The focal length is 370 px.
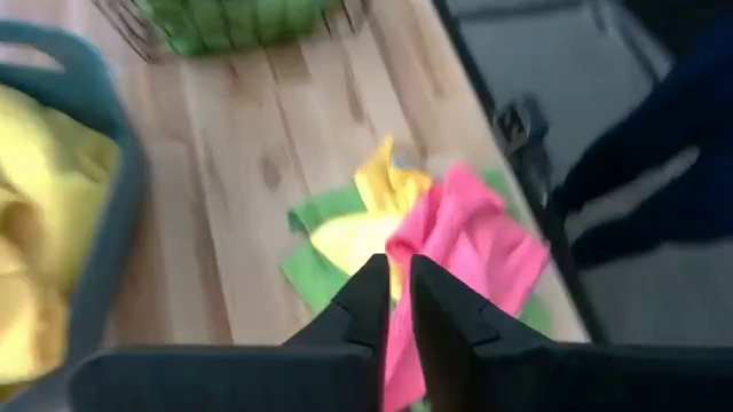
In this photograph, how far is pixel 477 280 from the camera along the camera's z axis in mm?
286

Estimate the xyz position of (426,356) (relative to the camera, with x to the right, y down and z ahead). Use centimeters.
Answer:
(1.3, 3.4, 8.5)

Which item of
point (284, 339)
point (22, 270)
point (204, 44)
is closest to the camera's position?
point (22, 270)

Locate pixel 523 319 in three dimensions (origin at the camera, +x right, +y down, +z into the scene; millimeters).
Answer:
(151, 109, 361)

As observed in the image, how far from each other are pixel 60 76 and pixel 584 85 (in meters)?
1.67

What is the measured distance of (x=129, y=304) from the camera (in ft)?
1.03

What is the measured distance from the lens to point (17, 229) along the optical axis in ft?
0.88

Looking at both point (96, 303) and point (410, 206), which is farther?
point (410, 206)

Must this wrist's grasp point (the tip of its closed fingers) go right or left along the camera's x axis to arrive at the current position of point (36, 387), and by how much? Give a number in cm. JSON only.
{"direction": "left", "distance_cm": 20.8}

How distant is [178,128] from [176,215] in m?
0.09

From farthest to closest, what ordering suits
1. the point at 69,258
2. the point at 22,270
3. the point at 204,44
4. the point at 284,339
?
1. the point at 204,44
2. the point at 284,339
3. the point at 69,258
4. the point at 22,270

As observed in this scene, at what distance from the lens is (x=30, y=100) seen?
0.987ft

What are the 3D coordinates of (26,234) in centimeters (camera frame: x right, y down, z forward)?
(-25.0, 1.8, 26.8)

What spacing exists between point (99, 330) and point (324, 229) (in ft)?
0.62

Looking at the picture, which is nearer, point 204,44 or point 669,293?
point 204,44

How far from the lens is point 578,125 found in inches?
55.27

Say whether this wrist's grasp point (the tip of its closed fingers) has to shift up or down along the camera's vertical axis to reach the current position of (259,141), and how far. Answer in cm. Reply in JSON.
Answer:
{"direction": "up", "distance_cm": 8.9}

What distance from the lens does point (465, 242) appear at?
0.979 feet

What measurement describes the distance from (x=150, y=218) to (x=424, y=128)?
0.962 feet

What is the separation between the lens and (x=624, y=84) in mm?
1510

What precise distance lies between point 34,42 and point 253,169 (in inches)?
7.18

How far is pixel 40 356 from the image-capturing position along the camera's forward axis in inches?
8.39

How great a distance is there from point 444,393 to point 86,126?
1.284 ft

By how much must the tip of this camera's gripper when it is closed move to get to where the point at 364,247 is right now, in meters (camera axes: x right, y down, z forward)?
(-0.014, 0.014, 0.205)

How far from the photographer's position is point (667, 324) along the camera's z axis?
1213 mm

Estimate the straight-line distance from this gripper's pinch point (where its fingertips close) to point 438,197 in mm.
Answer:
224

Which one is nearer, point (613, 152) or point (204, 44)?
point (204, 44)
